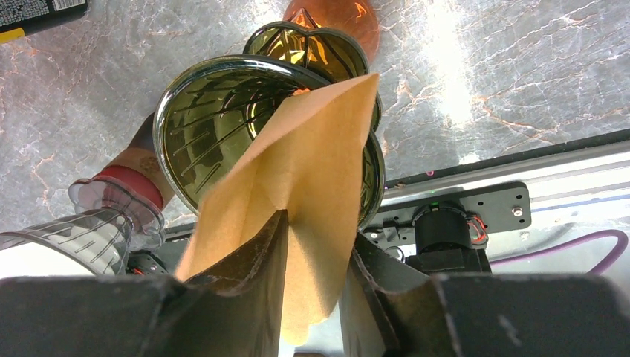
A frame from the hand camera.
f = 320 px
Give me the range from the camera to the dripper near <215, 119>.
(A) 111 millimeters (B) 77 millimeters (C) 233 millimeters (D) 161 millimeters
D
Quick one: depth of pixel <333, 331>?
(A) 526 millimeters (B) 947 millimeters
A
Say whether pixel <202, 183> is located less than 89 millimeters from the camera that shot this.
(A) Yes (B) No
B
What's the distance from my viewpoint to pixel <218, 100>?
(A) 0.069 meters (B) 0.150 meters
B
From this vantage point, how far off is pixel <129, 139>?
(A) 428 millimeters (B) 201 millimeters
A
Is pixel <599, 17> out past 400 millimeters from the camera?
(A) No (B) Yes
A
